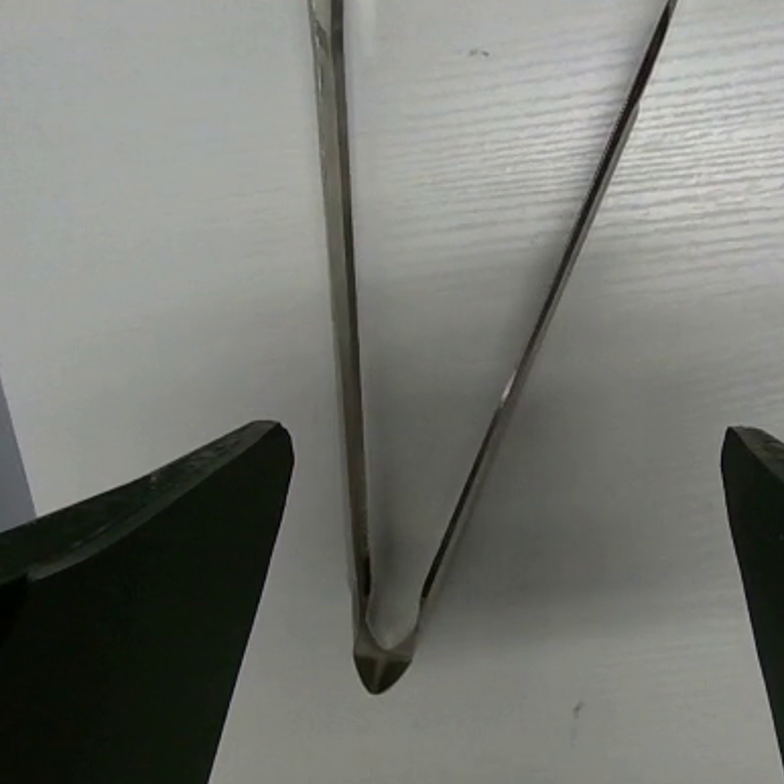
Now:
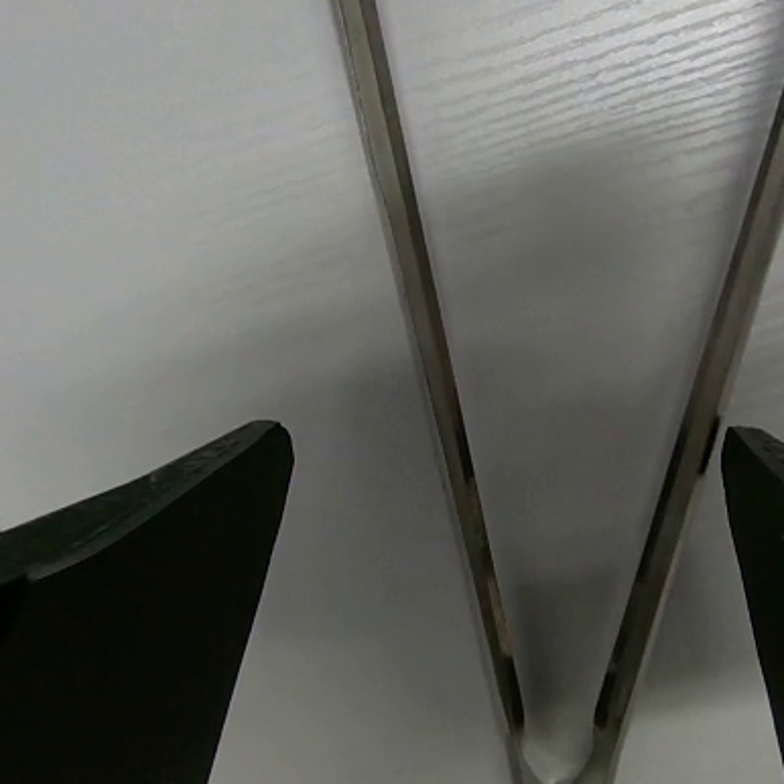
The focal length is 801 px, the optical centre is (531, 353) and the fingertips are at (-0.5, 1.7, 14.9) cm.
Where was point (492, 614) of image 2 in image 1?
[359, 526]
